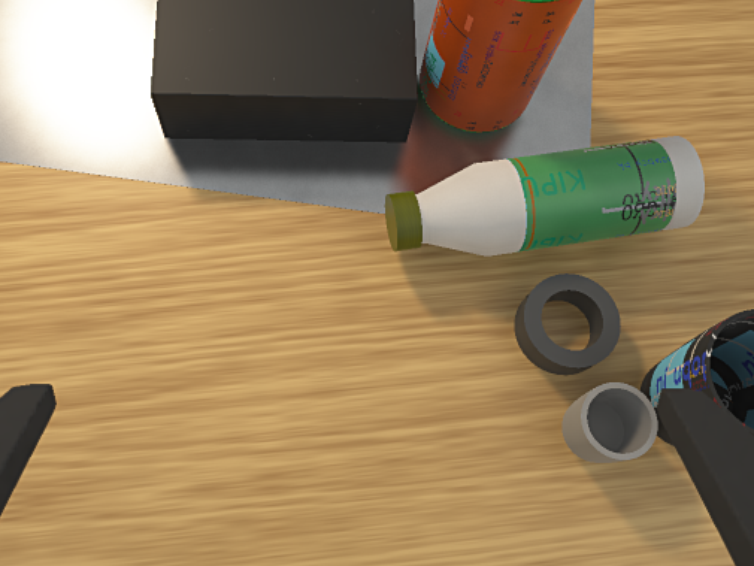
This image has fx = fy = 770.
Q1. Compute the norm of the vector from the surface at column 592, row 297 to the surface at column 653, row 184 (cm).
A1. 6.4

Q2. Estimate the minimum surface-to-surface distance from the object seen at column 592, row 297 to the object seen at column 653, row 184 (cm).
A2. 1.5

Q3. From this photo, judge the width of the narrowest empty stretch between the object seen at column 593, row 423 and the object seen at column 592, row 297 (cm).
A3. 1.2

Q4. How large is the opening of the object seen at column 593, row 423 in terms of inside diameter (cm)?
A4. 3.1

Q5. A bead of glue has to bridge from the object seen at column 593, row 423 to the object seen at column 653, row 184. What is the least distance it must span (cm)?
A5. 7.6

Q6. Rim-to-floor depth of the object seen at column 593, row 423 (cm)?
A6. 3.0

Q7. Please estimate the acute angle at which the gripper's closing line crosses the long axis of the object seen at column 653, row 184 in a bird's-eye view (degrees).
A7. 10

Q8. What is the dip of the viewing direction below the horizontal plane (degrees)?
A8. 71

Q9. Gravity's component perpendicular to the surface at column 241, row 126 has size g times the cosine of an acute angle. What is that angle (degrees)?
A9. 90

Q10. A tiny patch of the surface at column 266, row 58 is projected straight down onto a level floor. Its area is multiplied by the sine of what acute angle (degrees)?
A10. 90

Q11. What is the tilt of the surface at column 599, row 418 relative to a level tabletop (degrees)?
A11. 0

